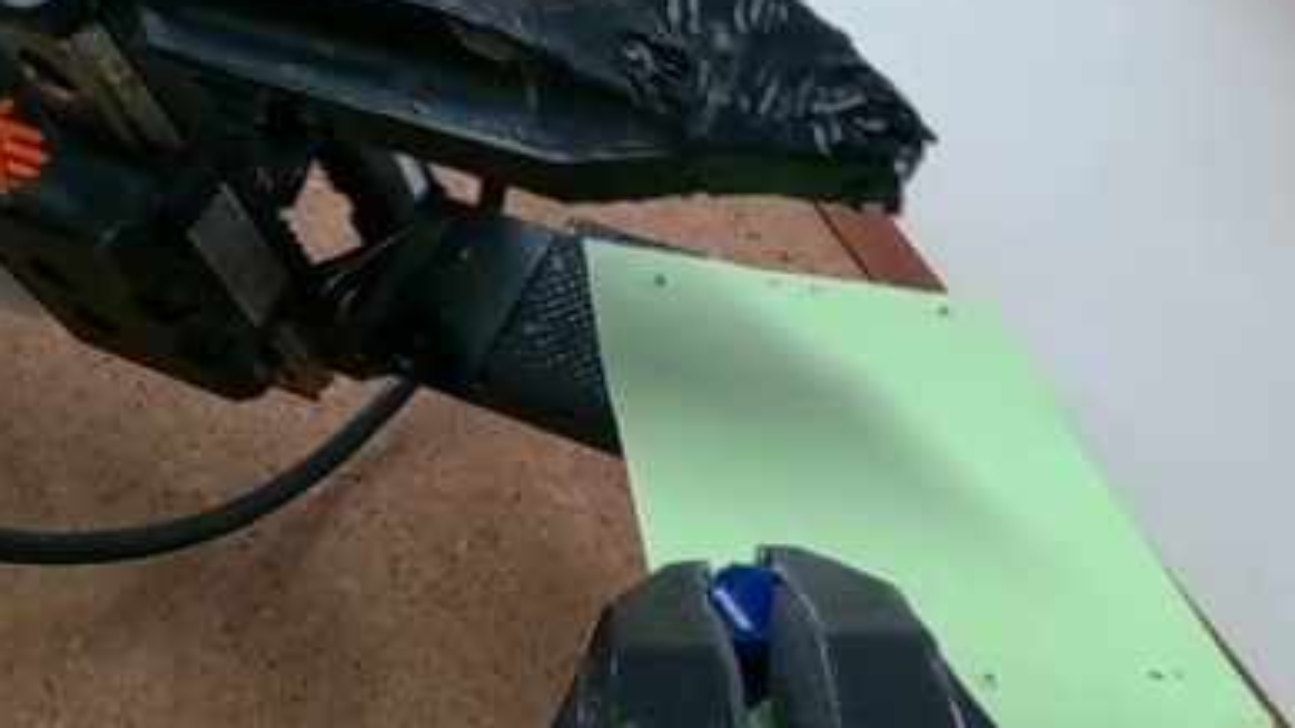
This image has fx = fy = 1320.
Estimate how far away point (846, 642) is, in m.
0.078
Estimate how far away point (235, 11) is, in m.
0.132
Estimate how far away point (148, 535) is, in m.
0.233
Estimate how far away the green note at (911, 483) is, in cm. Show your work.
Actual span ≈ 7.8 cm
Edges: (599, 329), (1210, 632)
Apparent span = √((1210 - 599)² + (632 - 329)²) = 682 px
Depth = focal length × actual span / apparent span = 1320 × 7.8 / 682 = 15.1 cm
